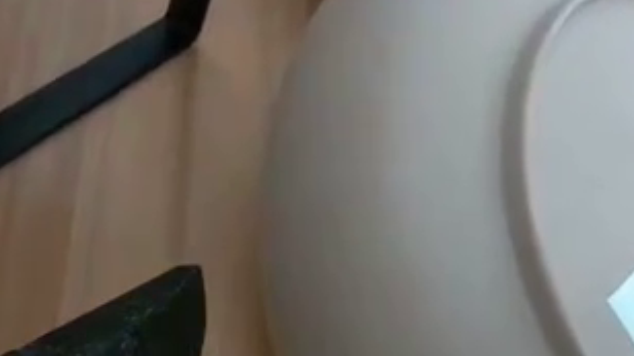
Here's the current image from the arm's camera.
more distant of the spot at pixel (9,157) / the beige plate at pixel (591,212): spot at pixel (9,157)
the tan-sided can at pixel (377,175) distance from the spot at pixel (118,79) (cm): no tan-sided can visible
